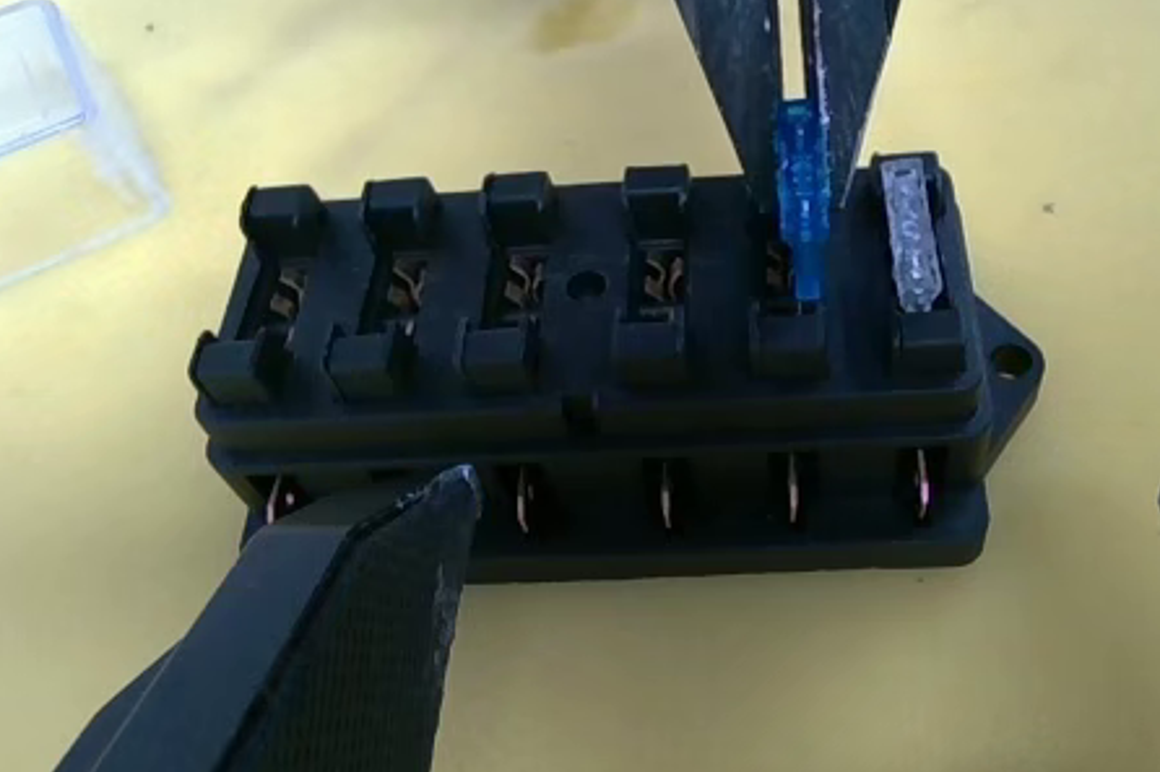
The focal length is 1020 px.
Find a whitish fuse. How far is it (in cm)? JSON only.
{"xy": [914, 237], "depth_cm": 10.4}
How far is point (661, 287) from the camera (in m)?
0.115
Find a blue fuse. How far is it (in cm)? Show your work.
Position in the image: (799, 191)
Endpoints: (803, 100), (803, 300)
Size in pixels = 300 − 100 = 200 px
Real size ≈ 2.0 cm
Distance = focal length × real size ÷ size in pixels = 1020 × 2.0 ÷ 200 = 10.2 cm
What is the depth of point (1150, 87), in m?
0.157
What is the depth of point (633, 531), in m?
0.116
